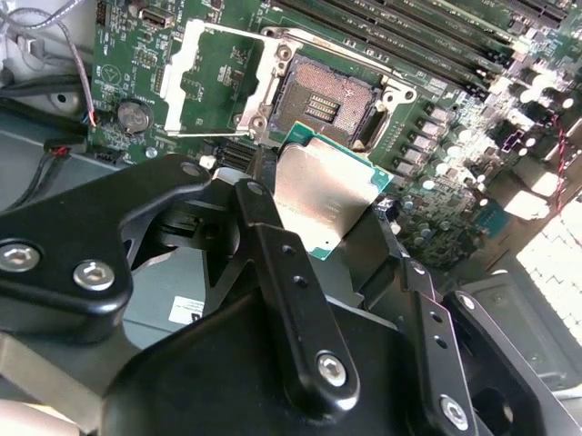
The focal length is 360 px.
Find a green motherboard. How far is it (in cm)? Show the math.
Position in the image: (441, 90)
Edge pixels: (89, 133), (546, 133)
Apparent span = 546 - 89 = 457 px
Real span ≈ 30.7 cm
Distance = focal length · real span / apparent span = 360 · 30.7 / 457 = 24.2 cm
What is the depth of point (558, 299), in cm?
21.4
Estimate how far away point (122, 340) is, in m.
0.064
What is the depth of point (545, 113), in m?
0.220
